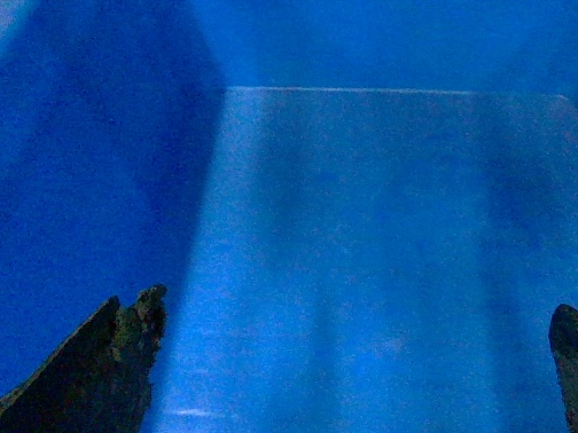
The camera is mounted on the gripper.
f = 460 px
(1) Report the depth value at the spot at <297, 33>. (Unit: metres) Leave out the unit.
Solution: 0.342
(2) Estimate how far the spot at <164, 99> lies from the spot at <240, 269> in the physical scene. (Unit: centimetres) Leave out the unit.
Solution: 13.4
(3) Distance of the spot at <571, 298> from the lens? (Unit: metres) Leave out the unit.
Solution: 0.273
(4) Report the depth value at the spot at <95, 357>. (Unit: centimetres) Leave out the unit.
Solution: 8.1
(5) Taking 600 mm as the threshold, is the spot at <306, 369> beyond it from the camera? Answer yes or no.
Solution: no
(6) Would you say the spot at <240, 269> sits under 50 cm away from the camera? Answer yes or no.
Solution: yes
